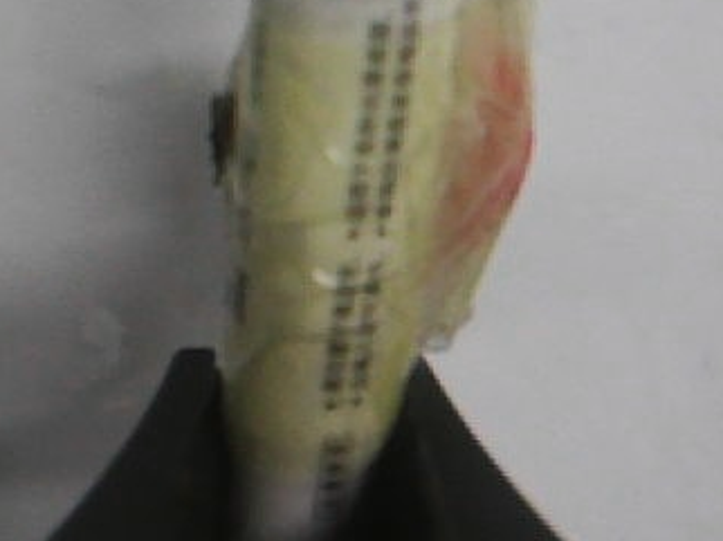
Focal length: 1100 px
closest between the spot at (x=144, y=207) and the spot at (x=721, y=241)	spot at (x=144, y=207)
